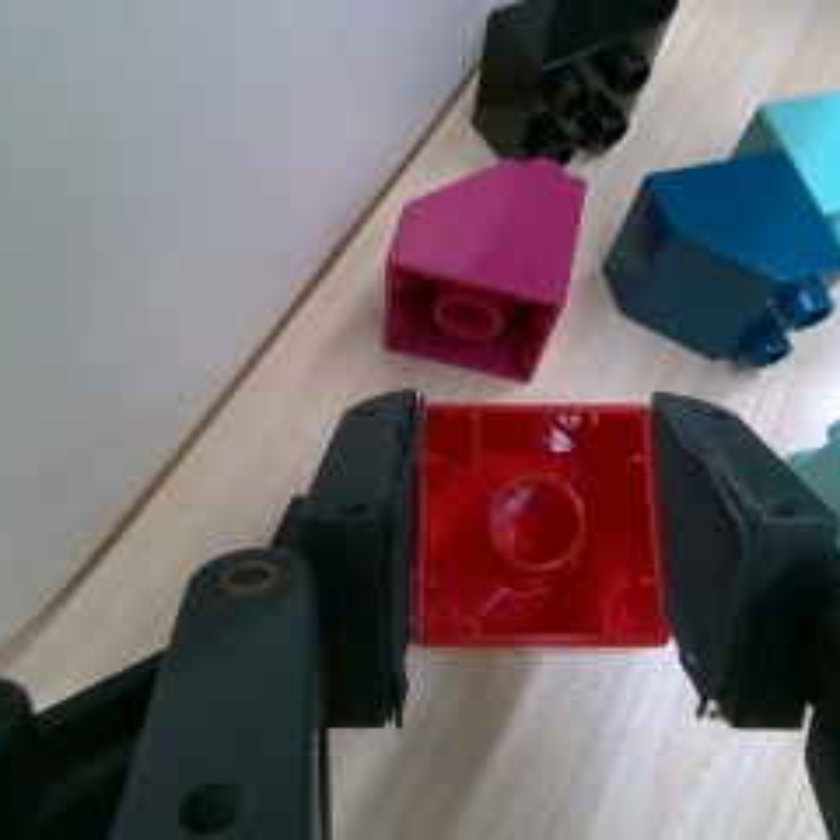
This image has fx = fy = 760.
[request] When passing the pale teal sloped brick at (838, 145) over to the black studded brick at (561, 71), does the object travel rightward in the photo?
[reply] no
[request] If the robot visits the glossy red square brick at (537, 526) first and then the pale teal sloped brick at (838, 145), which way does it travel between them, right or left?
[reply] right
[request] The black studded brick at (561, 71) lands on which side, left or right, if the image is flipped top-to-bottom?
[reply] right
